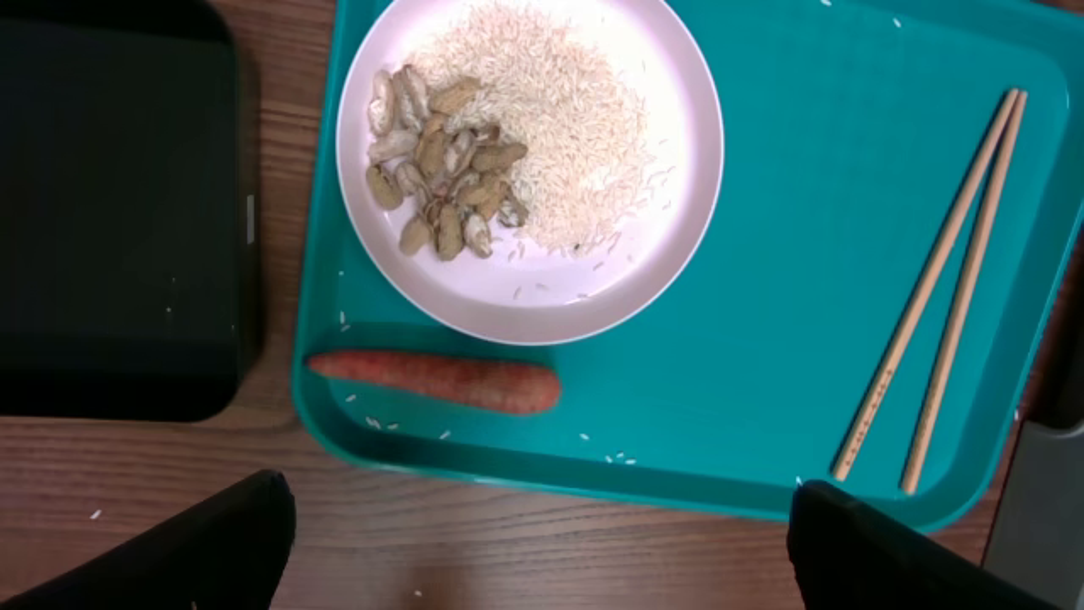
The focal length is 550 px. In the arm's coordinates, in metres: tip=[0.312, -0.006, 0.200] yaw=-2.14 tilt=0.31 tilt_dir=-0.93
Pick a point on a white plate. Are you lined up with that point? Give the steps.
White plate: at (539, 299)
Spot straight below the gripper: (500, 308)
Gap right in the image ≈ 0.020 m
Gap up in the image ≈ 0.004 m
Image right, in the arm's axes = (cos(yaw), sin(yaw)) = (cos(-2.14), sin(-2.14)) = (-0.539, -0.842)
Image up, in the arm's axes = (-sin(yaw), cos(yaw)) = (0.842, -0.539)
Move = gap right · image right + gap up · image up = 0.020 · (-0.539, -0.842) + 0.004 · (0.842, -0.539) = (-0.007, -0.019) m
Target = tip + move = (0.312, -0.006) + (-0.007, -0.019) = (0.305, -0.025) m
Distance to move = √((-0.007)² + (-0.019)²) = 0.02025 m
Lined up (within 0.02 m)? 0.02025 ≥ 0.02, so no
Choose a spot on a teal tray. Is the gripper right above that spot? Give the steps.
Teal tray: at (717, 388)
Spot straight below the gripper: (500, 308)
Gap right in the image ≈ 0.124 m
Gap up in the image ≈ -0.050 m
Image right, in the arm's axes = (cos(yaw), sin(yaw)) = (cos(-2.14), sin(-2.14)) = (-0.539, -0.842)
Image up, in the arm's axes = (-sin(yaw), cos(yaw)) = (0.842, -0.539)
Move = gap right · image right + gap up · image up = 0.124 · (-0.539, -0.842) + (-0.050) · (0.842, -0.539) = (-0.109, -0.077) m
Target = tip + move = (0.312, -0.006) + (-0.109, -0.077) = (0.203, -0.083) m
Distance to move = √((-0.109)² + (-0.077)²) = 0.133 m
Lined up (within 0.02 m)? 0.133 ≥ 0.02, so no
